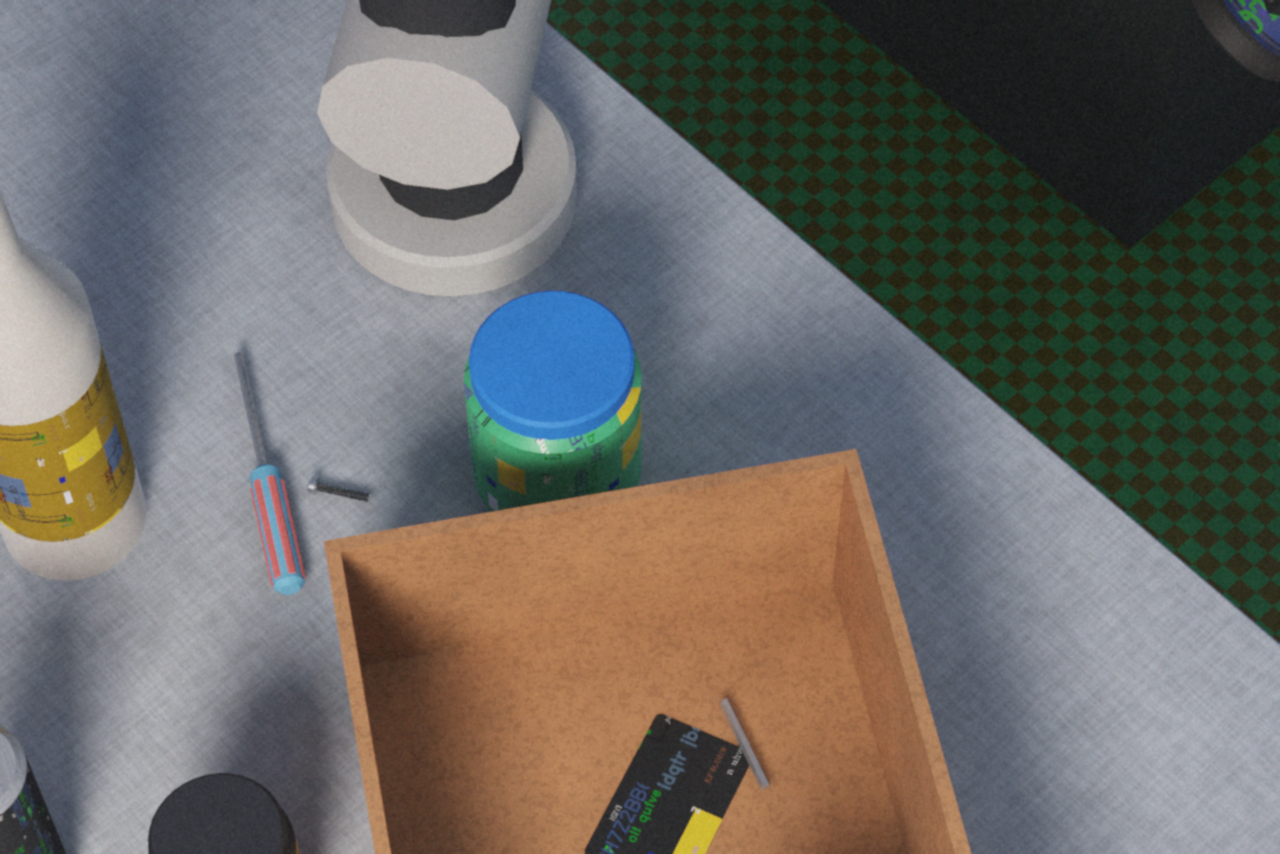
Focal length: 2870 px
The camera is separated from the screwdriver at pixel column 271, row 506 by 4.9 feet.
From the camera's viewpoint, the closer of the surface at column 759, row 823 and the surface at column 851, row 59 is the surface at column 759, row 823.
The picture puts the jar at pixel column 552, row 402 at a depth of 4.7 feet.
